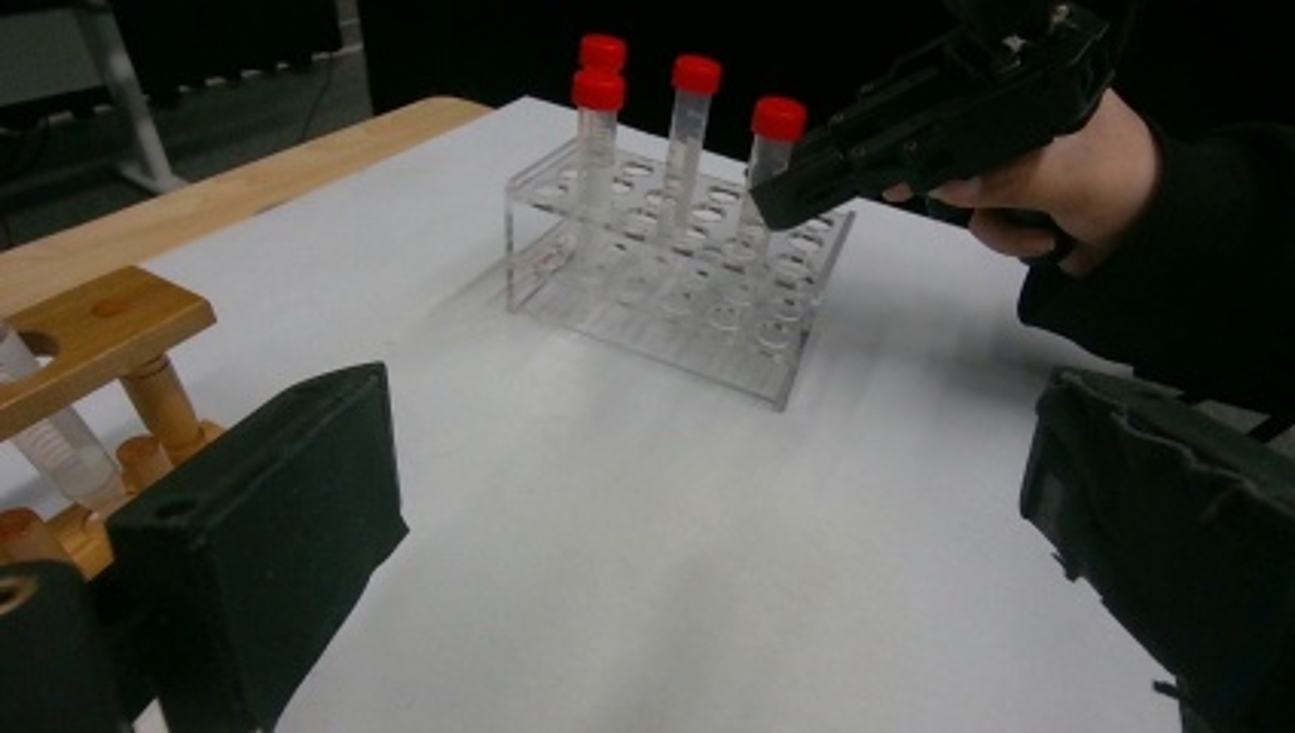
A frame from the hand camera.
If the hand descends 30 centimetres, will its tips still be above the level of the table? No.
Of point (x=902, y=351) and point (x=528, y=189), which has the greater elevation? Point (x=528, y=189).
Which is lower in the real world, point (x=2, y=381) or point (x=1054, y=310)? Point (x=1054, y=310).
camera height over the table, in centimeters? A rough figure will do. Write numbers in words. Twenty-one centimetres.
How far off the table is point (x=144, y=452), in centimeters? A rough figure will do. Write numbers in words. Seven centimetres.
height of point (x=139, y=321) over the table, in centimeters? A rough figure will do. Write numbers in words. Nine centimetres.
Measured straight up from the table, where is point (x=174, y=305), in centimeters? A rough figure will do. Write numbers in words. Nine centimetres.
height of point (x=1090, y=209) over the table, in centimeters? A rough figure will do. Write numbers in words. Eleven centimetres.
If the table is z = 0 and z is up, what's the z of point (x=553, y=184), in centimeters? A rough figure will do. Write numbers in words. Seven centimetres.
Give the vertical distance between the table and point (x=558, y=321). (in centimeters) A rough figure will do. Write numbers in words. Zero centimetres.
